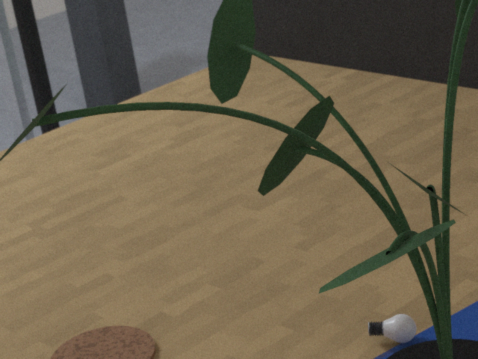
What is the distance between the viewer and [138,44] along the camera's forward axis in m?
4.814

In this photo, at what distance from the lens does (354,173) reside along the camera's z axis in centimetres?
54.2

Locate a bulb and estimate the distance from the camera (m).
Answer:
[394,328], 0.800 m

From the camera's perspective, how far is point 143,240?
1.049 m

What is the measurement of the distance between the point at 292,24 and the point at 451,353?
0.976 metres

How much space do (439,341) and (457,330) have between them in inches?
8.84

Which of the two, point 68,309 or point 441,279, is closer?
point 441,279

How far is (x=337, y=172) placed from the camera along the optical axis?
3.731 ft

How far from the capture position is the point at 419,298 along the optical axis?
869 mm

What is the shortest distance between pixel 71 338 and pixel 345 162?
422 millimetres

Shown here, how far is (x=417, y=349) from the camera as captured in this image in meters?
0.649

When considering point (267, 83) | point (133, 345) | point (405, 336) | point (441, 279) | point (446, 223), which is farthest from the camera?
point (267, 83)

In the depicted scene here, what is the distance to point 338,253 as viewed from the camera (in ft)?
3.158

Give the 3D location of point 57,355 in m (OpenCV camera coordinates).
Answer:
(-0.151, 0.146, 0.860)

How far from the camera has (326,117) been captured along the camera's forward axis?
1.968 ft

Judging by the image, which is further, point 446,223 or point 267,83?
point 267,83

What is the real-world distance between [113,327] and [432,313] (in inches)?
14.74

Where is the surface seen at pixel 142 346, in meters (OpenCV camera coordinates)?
(-0.080, 0.138, 0.854)
